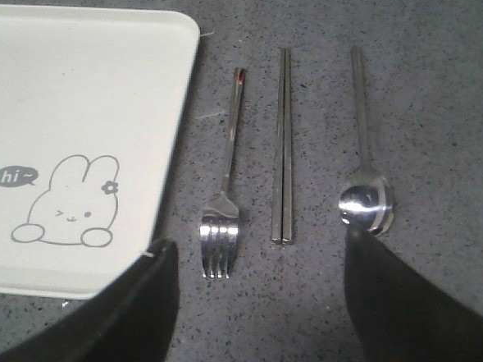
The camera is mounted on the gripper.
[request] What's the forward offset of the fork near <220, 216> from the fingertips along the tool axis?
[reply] approximately 13.9 cm
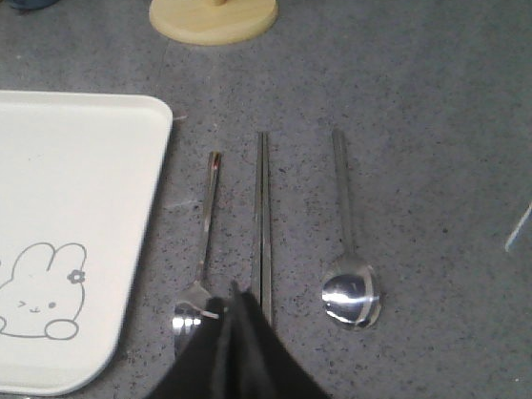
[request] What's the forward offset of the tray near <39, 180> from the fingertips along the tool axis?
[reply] approximately 25.6 cm
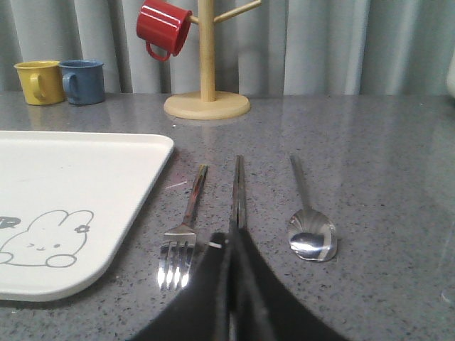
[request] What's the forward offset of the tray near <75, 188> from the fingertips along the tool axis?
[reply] approximately 21.0 cm
